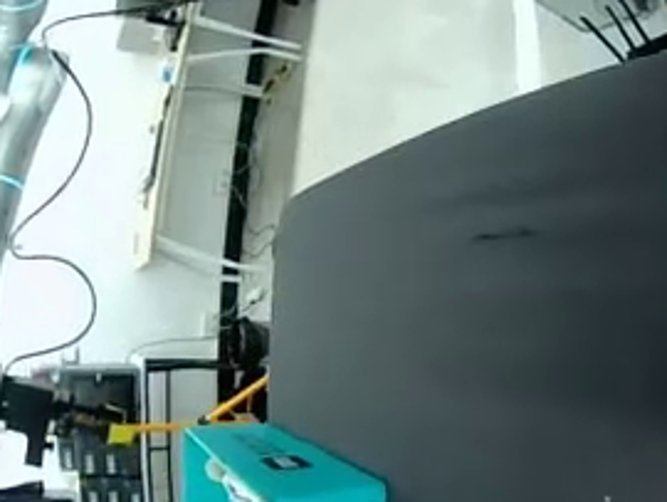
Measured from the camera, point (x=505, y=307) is 44.1 centimetres away.
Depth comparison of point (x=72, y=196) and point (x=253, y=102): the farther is point (x=253, y=102).
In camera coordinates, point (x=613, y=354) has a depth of 33.4 centimetres.
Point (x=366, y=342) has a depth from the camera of 63.4 centimetres.
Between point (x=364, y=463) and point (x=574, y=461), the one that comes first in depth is point (x=574, y=461).
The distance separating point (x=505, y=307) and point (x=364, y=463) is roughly 29.2 centimetres.
